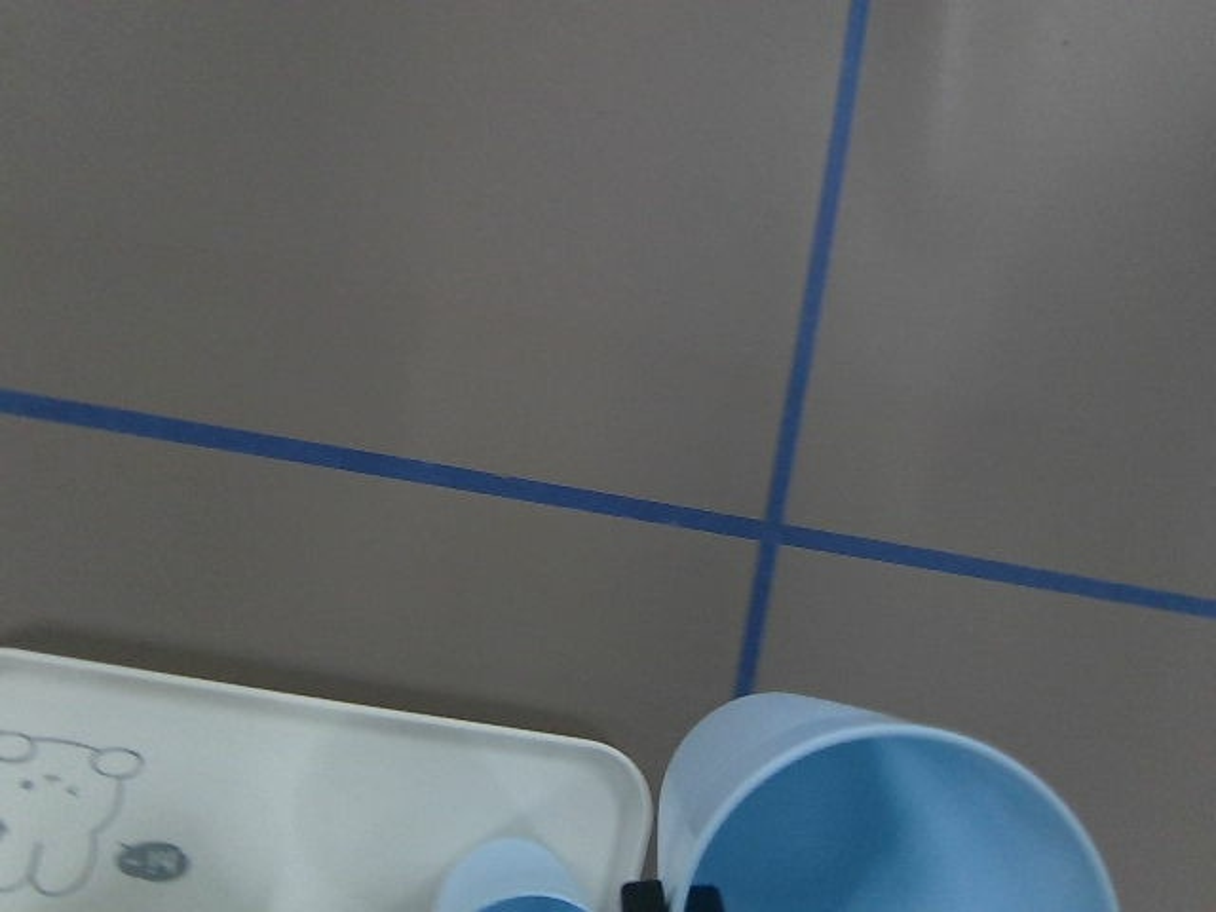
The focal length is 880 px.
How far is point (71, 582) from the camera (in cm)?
36.7
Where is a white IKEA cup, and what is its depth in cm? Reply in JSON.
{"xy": [508, 874], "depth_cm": 37.6}
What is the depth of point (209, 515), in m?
0.379
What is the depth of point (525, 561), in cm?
40.5
